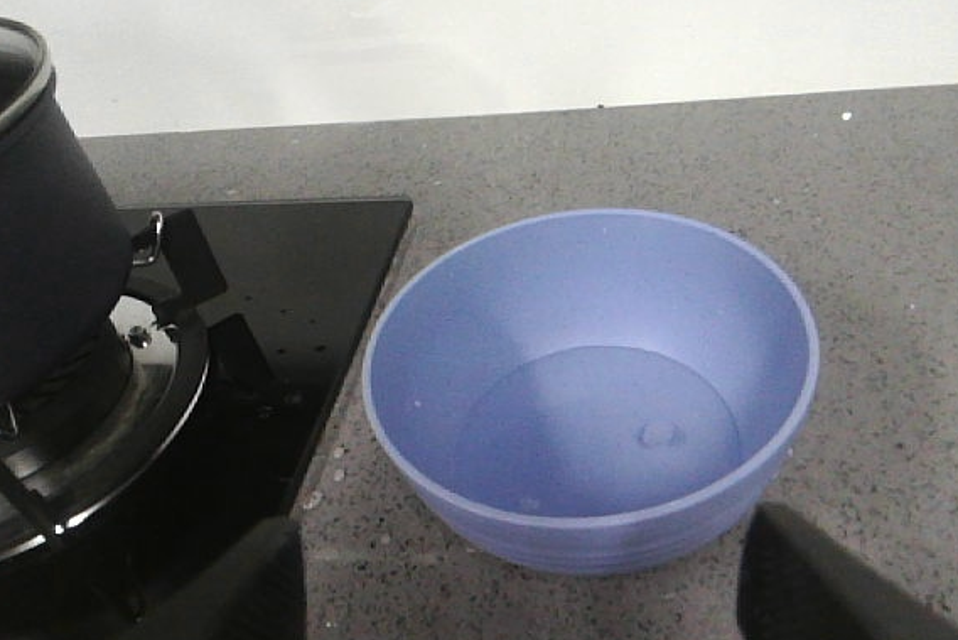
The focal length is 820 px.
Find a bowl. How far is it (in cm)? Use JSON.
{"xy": [592, 387], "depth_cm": 33.9}
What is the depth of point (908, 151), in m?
0.457
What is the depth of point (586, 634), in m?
0.276
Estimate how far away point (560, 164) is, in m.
0.501
